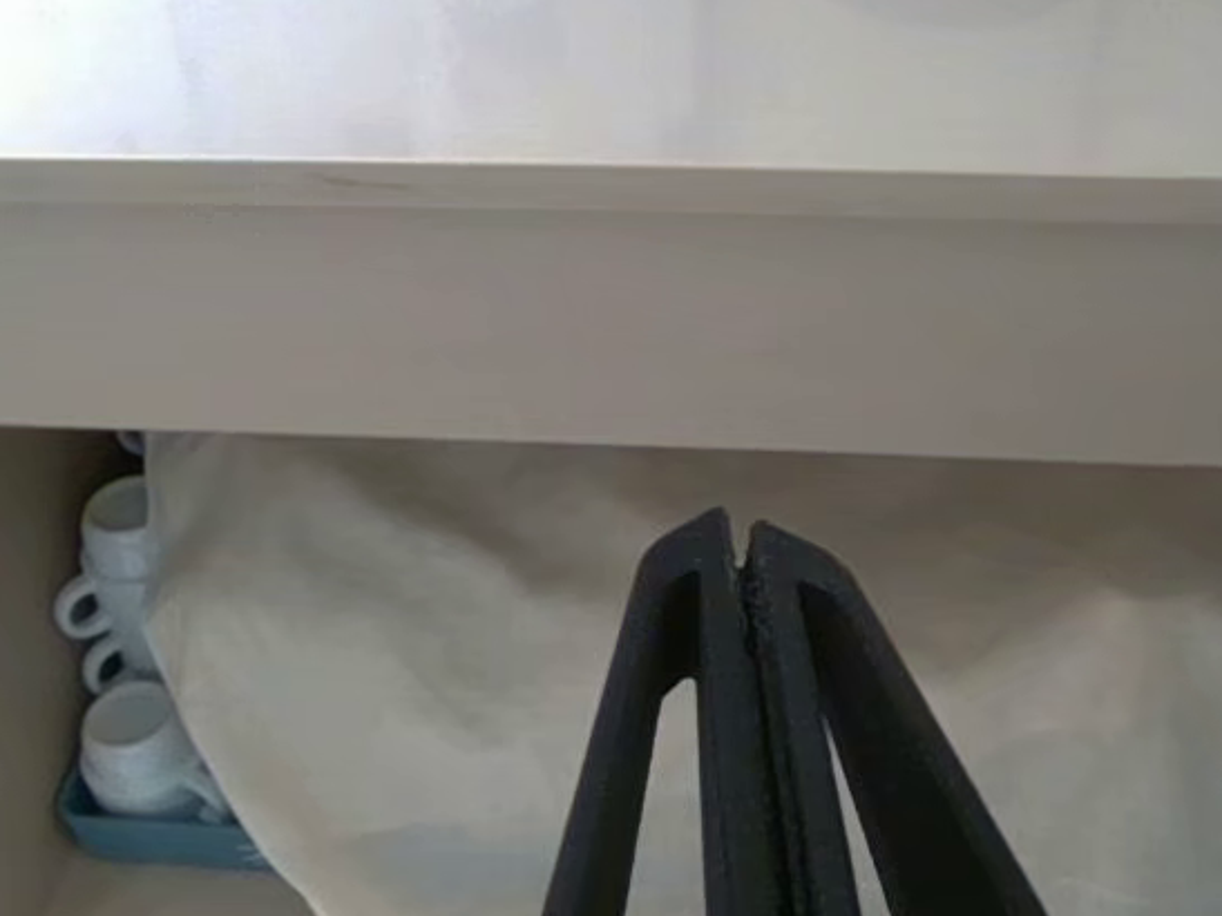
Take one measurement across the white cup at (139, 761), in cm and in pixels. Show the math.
Real size ≈ 7.7 cm
Edges: (104, 694), (167, 815)
Size in the image = √((167 - 104)² + (815 - 694)²) = 136 px
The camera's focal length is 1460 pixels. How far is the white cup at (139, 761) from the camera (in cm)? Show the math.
Depth = focal length · real size / size in the image = 1460 · 7.7 / 136 = 82.7 cm
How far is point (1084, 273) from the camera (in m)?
0.417
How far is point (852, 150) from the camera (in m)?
0.408
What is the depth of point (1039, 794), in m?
0.695
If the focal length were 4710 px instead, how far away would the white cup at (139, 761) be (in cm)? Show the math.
Depth = focal length · real size / size in the image = 4710 · 7.7 / 136 = 266.7 cm
